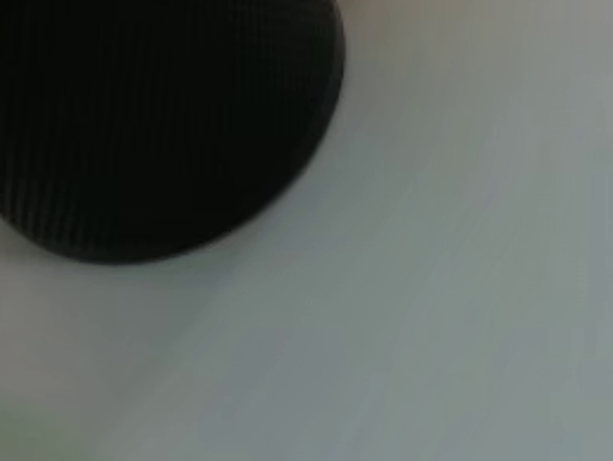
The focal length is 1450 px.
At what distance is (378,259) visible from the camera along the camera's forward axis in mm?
266

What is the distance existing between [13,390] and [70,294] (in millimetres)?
21

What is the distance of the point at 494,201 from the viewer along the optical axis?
265 millimetres

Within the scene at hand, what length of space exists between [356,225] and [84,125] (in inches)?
2.23

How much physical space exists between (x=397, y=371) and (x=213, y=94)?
0.058m

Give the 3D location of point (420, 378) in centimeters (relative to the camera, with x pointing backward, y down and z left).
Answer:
(-25.3, 2.6, -2.0)

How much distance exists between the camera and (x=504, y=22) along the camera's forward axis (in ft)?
0.926

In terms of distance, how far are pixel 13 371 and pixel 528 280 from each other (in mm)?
99

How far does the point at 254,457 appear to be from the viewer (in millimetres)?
255

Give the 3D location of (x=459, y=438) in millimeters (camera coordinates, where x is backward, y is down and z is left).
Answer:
(-246, 36, -26)

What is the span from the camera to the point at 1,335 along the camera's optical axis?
0.925 ft

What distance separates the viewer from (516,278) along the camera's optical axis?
257mm

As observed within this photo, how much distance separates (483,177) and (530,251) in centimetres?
1.8

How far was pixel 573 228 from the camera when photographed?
258mm

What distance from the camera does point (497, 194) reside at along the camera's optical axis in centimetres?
26.6

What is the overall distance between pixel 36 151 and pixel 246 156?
0.039 metres

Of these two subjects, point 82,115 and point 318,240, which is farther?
point 318,240

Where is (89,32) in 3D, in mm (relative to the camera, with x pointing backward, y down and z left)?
(-225, -30, 33)

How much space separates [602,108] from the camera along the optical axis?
0.268 metres

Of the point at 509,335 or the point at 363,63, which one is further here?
the point at 363,63
